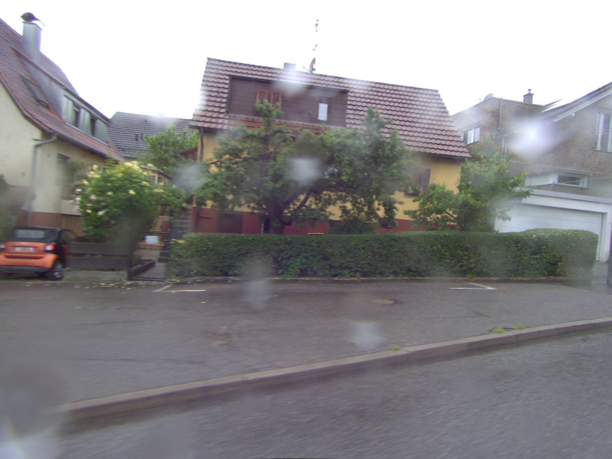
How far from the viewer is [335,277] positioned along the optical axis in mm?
10545

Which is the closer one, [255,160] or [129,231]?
[129,231]

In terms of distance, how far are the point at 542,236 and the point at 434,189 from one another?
11.5 feet

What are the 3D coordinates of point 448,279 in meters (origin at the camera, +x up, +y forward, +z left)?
(-1.32, 10.34, -3.86)

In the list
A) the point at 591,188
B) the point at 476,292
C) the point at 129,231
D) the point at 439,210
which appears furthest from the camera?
the point at 591,188

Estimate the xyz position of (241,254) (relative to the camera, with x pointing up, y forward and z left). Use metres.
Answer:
(-0.68, 10.48, 1.81)

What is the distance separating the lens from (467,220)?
11397 millimetres

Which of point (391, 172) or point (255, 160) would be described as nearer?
point (391, 172)

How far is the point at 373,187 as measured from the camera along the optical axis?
9.35 metres

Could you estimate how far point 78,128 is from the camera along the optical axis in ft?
54.4

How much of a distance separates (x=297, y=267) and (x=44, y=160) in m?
10.0

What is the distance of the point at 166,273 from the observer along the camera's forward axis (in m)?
10.1

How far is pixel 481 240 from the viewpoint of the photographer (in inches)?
441

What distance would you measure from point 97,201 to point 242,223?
17.1ft

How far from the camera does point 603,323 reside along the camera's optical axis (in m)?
6.55

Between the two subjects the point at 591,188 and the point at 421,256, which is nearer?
the point at 421,256

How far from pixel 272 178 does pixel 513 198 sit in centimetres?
686

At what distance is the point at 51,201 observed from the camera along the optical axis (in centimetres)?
1374

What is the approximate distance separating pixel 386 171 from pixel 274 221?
136 inches

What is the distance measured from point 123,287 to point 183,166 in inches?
143

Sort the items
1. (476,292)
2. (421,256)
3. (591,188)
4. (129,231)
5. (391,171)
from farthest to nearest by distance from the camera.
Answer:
(591,188), (421,256), (129,231), (391,171), (476,292)

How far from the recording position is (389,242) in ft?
35.6

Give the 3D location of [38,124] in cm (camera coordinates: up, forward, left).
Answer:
(347, 1270, 917)
